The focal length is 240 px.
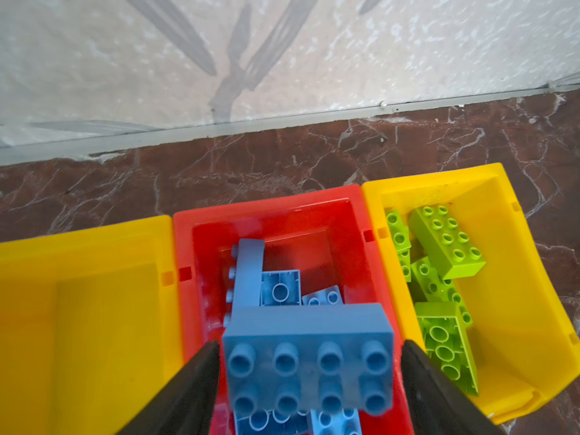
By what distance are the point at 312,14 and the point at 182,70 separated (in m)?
0.117

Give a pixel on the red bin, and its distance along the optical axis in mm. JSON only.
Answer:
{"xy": [264, 206], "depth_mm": 155}

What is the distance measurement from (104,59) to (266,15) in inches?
5.00

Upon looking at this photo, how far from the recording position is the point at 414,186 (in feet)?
0.544

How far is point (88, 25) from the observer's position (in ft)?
0.571

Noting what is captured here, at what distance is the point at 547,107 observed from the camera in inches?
11.94

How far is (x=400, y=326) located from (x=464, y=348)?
0.073 meters

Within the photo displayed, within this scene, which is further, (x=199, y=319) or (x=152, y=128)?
(x=152, y=128)

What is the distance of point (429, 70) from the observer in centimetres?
26.8

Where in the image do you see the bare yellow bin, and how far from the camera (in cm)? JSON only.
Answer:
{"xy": [75, 241], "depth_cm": 14.2}

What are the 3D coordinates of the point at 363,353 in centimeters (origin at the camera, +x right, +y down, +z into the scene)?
(2.4, 4.2, 7.9)

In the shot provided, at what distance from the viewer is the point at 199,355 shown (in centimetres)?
8.7

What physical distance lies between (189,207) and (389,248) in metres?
0.175

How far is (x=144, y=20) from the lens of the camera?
0.581 ft

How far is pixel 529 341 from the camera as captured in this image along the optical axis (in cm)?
16.9

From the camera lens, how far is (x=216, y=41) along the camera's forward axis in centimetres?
19.8

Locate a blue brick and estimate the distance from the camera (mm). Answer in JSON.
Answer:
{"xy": [307, 361], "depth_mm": 81}

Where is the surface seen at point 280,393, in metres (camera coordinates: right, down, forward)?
(-0.003, 0.053, 0.079)

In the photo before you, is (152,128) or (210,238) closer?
(210,238)

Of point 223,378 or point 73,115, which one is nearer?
point 223,378
